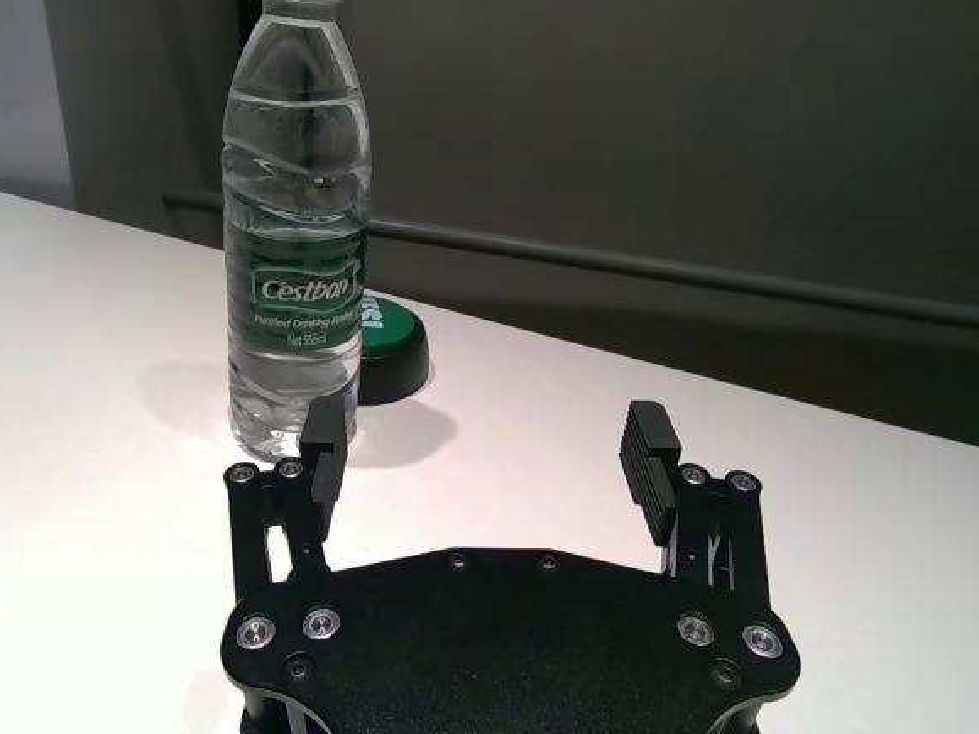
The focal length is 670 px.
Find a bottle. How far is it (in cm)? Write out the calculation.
Position in the image: (296, 134)
Opposite edges: (225, 199), (367, 199)
Span in pixels = 367 - 225 = 142 px
Physical span ≈ 5.7 cm
Depth = focal length · physical span / span in pixels = 670 · 5.7 / 142 = 26.9 cm
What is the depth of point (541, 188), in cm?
90.0
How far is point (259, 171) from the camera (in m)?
0.257
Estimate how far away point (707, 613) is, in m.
0.106
